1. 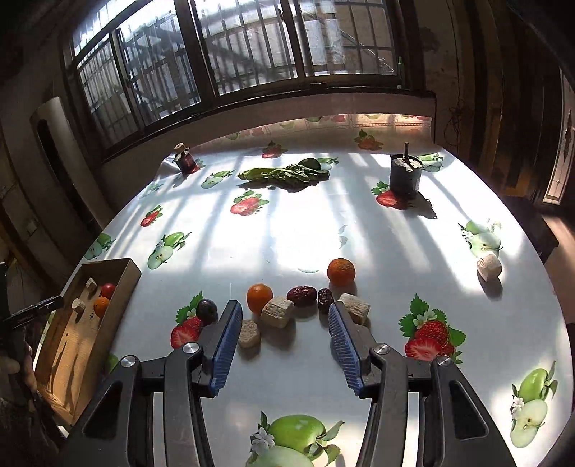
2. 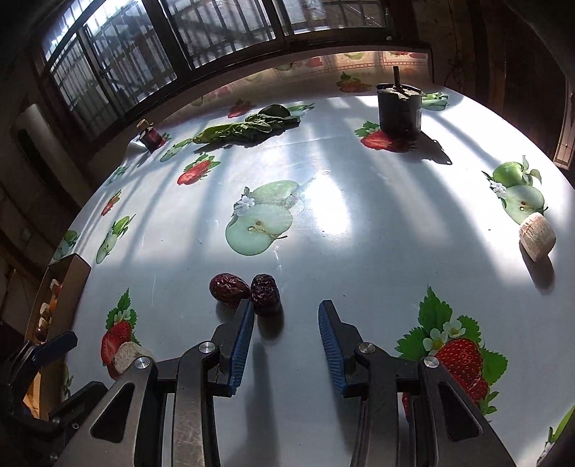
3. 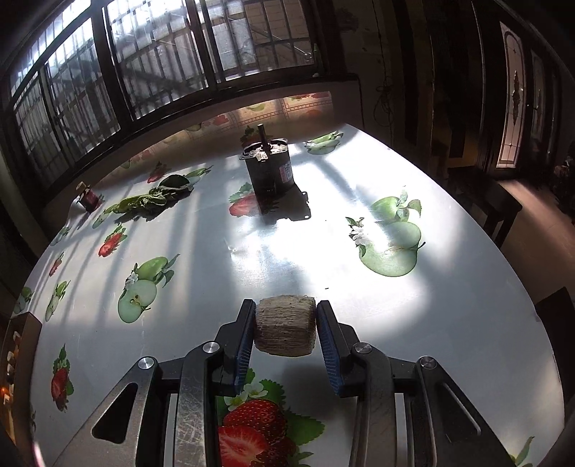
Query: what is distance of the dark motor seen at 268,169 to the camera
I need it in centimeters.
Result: around 25.7cm
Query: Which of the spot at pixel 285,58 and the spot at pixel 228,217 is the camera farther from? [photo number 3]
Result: the spot at pixel 285,58
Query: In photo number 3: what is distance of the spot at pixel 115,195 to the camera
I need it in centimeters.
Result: around 49.0cm
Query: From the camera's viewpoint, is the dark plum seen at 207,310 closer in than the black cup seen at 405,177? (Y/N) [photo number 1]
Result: Y
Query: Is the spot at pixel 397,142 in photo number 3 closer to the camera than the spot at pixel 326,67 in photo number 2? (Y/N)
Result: N
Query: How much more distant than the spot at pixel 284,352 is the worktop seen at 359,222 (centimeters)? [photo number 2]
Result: around 4.0cm
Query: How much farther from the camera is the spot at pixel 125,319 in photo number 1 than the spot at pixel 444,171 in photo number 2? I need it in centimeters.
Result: 9.4cm
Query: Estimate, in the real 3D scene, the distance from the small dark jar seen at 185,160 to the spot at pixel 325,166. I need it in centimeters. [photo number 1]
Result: around 44.4cm
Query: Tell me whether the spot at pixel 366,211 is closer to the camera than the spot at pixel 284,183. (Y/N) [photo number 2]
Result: Y
